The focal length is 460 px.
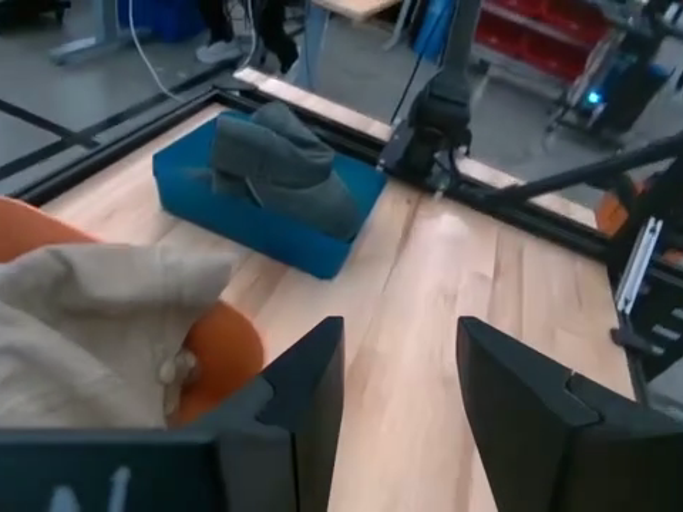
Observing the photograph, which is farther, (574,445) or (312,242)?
(312,242)

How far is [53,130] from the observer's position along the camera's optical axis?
2.15 m

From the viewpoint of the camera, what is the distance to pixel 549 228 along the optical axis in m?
0.78

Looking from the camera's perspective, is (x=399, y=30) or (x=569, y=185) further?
(x=399, y=30)

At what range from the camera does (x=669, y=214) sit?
26.68 inches

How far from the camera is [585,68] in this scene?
3.77 m

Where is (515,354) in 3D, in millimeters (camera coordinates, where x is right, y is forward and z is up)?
(31, 81, -18)

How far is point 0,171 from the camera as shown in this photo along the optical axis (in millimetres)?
1862

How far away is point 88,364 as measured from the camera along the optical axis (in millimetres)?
252

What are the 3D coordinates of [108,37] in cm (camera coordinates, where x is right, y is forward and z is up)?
(-139.0, 280.8, 130.9)

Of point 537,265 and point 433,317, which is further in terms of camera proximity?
point 537,265

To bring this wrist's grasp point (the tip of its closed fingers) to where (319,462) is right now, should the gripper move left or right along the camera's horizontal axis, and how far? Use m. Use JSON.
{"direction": "left", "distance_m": 0.018}

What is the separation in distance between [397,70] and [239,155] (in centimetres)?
371.1

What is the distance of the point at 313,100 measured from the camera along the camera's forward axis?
3.088 ft

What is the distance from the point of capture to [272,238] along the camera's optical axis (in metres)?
0.55

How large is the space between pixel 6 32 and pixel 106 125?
109.0 centimetres

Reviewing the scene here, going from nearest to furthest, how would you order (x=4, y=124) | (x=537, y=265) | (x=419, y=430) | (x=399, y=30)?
(x=419, y=430), (x=537, y=265), (x=4, y=124), (x=399, y=30)

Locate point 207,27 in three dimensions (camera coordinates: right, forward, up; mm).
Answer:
(-904, 3145, 1542)

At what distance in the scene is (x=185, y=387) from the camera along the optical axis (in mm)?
379

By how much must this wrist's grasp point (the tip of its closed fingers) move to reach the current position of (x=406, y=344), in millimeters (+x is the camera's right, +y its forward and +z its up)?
(58, 405, -80)

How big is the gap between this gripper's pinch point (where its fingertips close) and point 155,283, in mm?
221

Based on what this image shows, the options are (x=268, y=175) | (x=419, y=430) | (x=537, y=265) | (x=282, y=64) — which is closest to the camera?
(x=419, y=430)

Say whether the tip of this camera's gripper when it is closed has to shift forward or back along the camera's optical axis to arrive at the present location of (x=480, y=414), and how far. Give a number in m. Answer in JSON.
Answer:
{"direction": "back", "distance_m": 0.020}

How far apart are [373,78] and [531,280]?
3.21m

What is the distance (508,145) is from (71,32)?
3073 mm

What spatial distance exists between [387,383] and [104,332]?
0.28m

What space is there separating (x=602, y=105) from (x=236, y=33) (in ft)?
9.68
